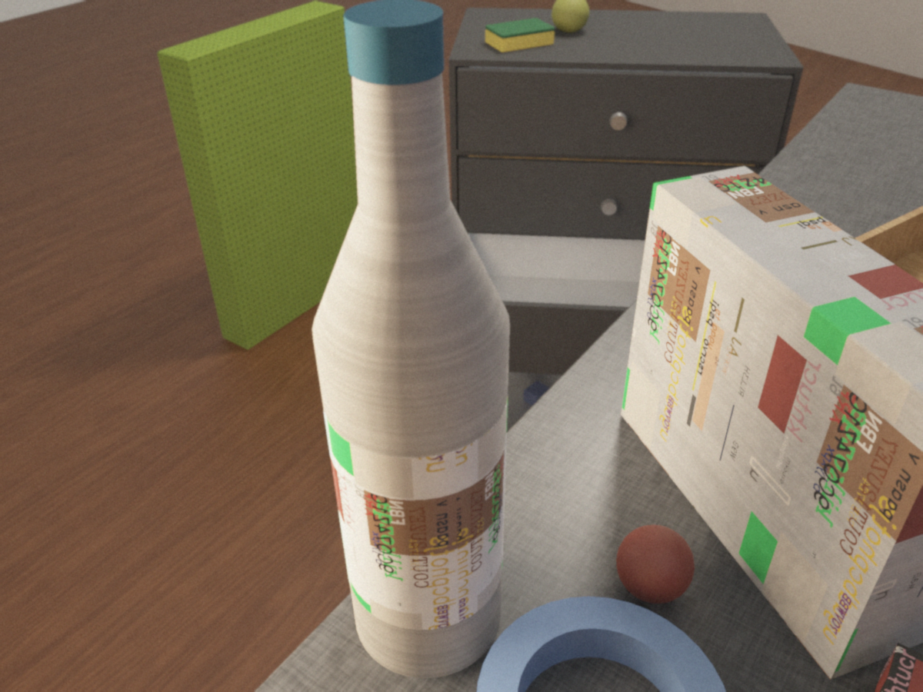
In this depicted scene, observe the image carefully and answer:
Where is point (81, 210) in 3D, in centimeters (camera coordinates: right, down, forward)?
(-119.5, -42.6, 257.5)

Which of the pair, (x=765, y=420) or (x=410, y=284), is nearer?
(x=410, y=284)

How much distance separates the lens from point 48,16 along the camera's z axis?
4.34m

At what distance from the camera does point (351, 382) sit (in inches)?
11.60

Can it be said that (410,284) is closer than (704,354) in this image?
Yes

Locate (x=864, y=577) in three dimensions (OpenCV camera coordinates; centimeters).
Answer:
(17.5, 10.1, 35.7)

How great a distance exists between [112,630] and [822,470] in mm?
1317

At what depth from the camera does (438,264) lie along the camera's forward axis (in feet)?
0.92

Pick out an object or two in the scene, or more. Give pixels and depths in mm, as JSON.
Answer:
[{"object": "bottle", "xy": [413, 367], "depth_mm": 286}]

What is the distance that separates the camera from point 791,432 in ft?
1.25

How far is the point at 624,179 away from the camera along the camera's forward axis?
4.579 ft

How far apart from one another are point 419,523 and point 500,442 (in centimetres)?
4.6

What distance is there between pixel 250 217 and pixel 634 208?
877mm

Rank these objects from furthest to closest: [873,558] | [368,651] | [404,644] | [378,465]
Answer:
[368,651] → [404,644] → [873,558] → [378,465]

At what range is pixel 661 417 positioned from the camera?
49.7 centimetres

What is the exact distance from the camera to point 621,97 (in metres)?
1.31

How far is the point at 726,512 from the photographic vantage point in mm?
451

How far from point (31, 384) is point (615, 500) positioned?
5.808ft
